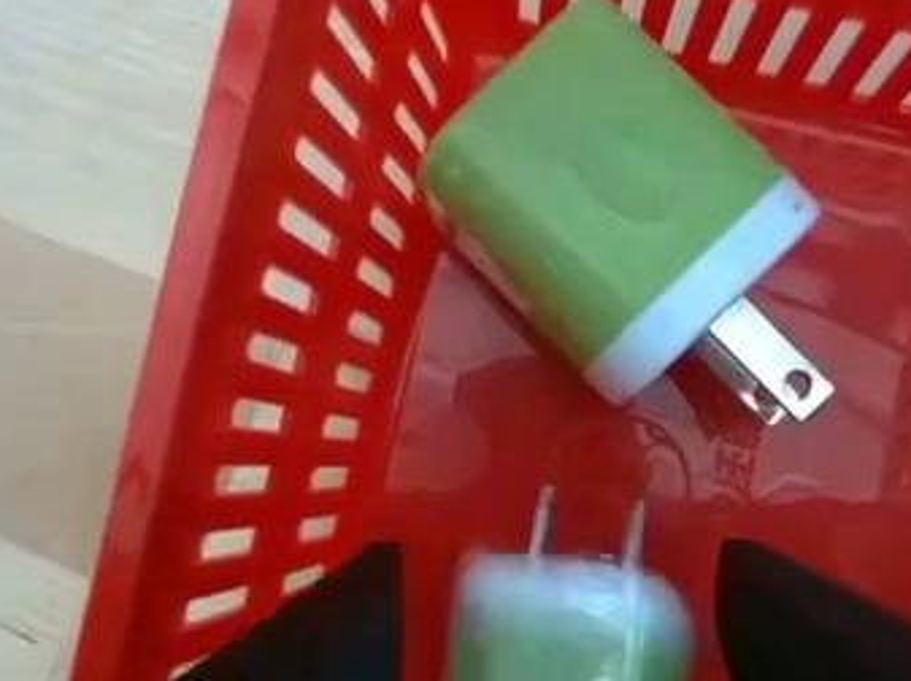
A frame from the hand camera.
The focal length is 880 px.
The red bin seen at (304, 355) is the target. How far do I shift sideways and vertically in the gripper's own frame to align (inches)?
left 1.3 in, up 1.1 in
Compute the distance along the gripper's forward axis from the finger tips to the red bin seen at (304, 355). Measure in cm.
~0.6 cm
